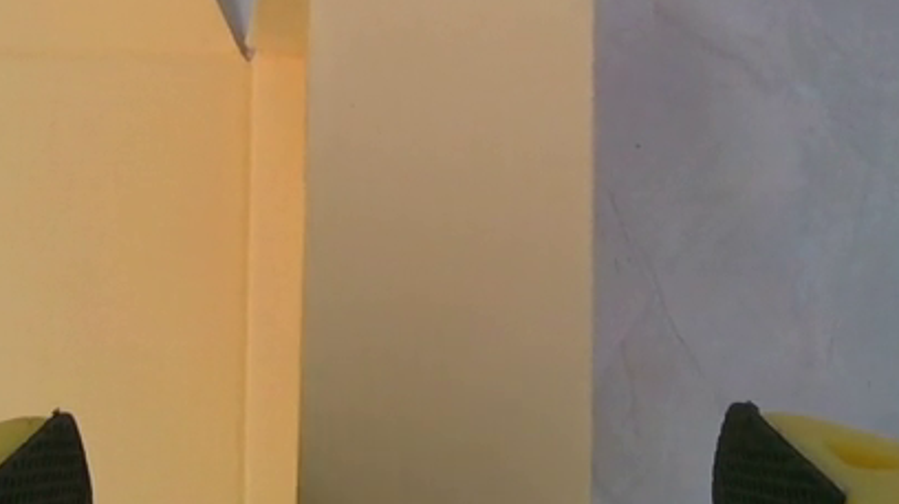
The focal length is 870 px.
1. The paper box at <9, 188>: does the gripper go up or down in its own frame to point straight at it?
down
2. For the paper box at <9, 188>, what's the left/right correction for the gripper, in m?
left: 0.087 m
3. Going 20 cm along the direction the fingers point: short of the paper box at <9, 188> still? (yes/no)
no
